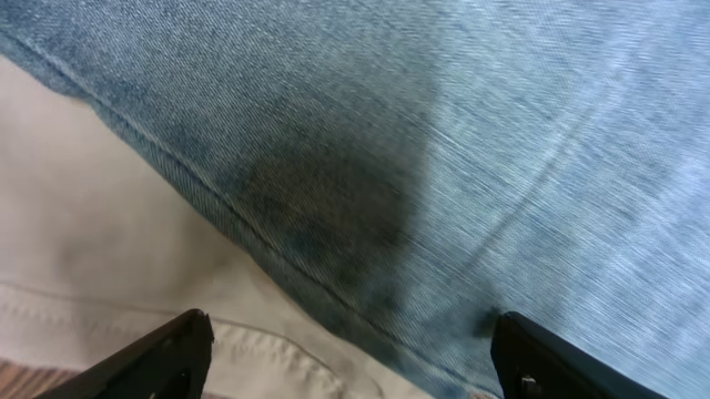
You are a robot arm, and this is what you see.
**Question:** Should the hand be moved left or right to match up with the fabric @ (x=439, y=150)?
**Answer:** Right, as far as I can tell.

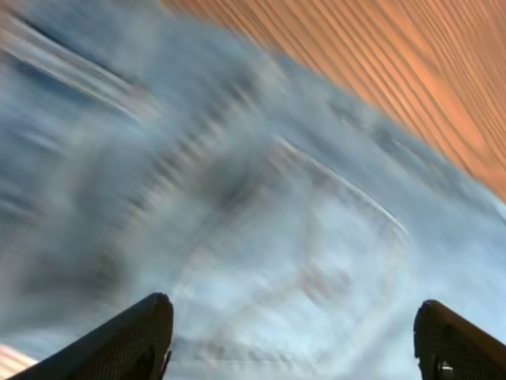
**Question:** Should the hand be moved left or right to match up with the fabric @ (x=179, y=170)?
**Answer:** Left, as far as I can tell.

